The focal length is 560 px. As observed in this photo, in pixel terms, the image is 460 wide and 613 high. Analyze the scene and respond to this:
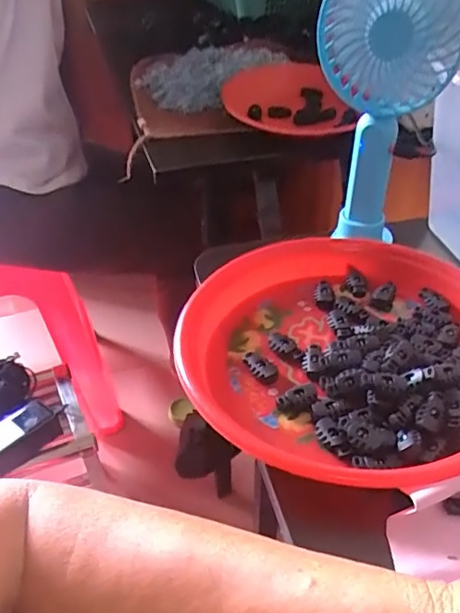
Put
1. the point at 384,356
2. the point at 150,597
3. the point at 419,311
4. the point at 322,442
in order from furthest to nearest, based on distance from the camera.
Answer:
the point at 419,311, the point at 384,356, the point at 322,442, the point at 150,597

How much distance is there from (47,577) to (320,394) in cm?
19.7

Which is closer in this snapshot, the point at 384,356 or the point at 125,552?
the point at 125,552

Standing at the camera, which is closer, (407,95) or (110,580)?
(110,580)

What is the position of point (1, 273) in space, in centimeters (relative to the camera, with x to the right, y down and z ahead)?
(-40.8, -5.3, 104.6)

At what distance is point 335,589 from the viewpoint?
0.707 feet

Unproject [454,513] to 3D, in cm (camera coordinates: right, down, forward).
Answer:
(12.8, 11.7, 29.9)

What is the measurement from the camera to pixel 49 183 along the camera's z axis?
1.008 m

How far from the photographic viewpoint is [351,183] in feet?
1.575

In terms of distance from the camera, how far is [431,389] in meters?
0.344

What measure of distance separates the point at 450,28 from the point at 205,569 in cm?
36.1

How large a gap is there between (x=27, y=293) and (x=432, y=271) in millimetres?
842

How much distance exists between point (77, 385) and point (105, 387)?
0.244 feet

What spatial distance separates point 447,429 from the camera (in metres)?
0.333

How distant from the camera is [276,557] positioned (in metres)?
0.236

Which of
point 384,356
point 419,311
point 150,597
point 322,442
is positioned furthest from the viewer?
point 419,311

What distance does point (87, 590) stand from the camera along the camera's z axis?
0.797 feet

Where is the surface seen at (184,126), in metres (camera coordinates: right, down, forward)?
(-0.053, -0.213, 0.721)

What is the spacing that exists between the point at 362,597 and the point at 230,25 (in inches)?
40.97

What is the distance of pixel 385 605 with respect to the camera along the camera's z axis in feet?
0.670

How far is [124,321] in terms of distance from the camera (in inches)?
66.47

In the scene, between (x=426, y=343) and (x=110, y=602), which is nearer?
(x=110, y=602)

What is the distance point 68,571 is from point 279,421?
160 millimetres
